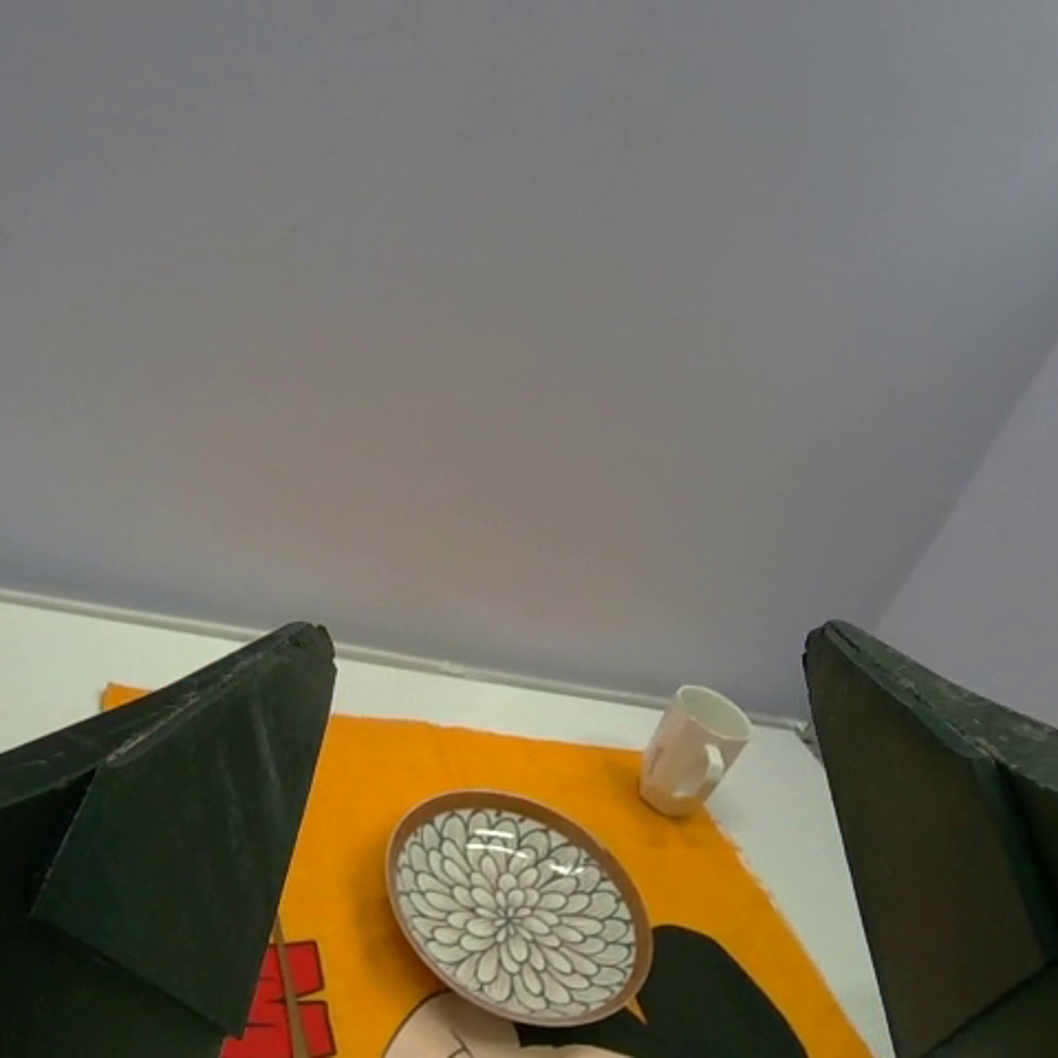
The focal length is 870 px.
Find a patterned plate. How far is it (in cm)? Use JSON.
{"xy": [525, 915], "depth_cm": 63.4}
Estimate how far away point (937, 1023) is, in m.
0.10
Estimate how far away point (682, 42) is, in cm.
69.4
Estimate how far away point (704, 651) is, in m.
1.07
